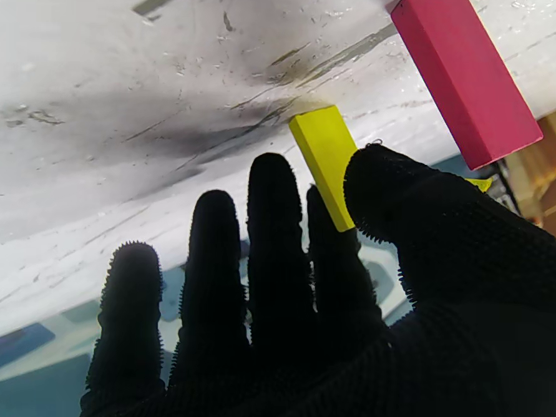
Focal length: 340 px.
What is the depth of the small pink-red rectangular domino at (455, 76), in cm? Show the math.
Actual size ≈ 1.9 cm
Endpoints: (429, 90), (498, 54)
Apparent size = sqrt((498 - 429)^2 + (90 - 54)^2) = 78 px
Depth = focal length * actual size / apparent size = 340 * 1.9 / 78 = 8.3 cm
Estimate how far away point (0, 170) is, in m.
0.075
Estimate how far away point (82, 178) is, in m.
0.095
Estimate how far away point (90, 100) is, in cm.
6.7
